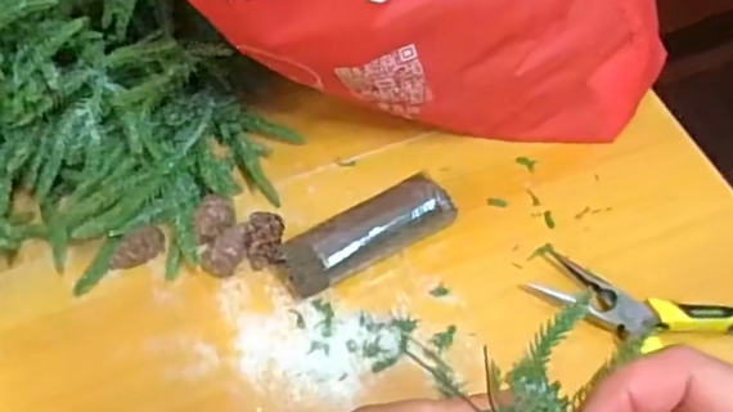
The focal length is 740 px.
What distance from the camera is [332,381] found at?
41.9 centimetres

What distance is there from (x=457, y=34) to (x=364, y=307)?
0.558ft

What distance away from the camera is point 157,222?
0.47 metres

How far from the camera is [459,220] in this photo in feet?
1.59

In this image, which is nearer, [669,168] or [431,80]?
[431,80]

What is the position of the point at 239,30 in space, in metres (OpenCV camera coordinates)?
(-0.073, -0.101, 0.424)

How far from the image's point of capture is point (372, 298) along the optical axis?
451 millimetres

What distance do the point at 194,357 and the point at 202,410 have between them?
0.03 m

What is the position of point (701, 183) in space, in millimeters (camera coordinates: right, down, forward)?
(218, -15, 481)

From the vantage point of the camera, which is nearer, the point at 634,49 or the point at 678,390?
the point at 678,390

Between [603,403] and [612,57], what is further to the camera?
[612,57]

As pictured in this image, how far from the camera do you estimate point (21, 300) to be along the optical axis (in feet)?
1.54

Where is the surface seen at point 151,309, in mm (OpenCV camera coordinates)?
(-133, 64, 458)

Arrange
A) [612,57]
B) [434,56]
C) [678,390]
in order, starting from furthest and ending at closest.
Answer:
1. [612,57]
2. [434,56]
3. [678,390]

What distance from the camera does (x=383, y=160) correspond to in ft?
1.69

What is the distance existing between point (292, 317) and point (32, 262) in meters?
0.18

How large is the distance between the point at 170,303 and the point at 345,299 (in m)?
0.11

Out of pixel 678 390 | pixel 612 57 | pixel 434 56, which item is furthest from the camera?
pixel 612 57

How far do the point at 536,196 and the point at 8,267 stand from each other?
1.148ft

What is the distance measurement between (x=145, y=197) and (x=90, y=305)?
75 mm

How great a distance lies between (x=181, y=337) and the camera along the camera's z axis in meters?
0.44

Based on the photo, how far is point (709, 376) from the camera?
0.658 feet

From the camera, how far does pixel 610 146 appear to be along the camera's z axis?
506mm
